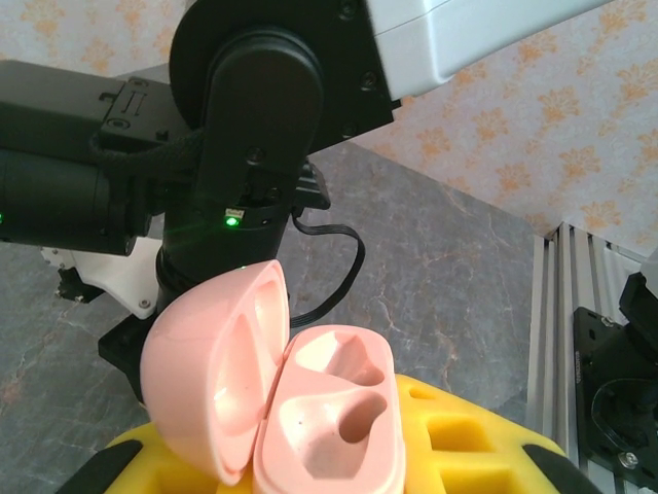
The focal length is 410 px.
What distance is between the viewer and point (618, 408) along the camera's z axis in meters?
0.38

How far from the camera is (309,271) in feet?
1.42

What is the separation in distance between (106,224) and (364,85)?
0.11 metres

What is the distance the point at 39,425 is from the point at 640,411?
504mm

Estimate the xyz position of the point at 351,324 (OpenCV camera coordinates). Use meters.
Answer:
(0.026, 0.074, 0.392)

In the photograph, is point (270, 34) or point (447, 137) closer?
point (270, 34)

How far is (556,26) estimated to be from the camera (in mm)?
531

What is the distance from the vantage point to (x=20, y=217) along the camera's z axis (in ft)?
0.48

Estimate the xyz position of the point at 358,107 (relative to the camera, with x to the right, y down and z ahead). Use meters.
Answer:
(0.011, -0.046, 0.133)

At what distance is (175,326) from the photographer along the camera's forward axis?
0.06 m

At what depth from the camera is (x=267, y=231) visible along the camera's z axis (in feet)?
0.56

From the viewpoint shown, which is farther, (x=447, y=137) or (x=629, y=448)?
(x=447, y=137)

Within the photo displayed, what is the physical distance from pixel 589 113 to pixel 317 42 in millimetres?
601

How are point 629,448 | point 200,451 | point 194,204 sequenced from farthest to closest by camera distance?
point 629,448, point 194,204, point 200,451

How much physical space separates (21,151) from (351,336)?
0.453 feet

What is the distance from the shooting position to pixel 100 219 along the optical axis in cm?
15.4

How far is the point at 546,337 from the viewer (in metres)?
0.45

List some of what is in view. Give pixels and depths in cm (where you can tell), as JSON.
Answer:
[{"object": "black cable", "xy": [357, 259]}, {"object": "green light", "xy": [234, 219], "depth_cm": 16.1}, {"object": "case", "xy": [329, 422], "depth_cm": 6.2}]
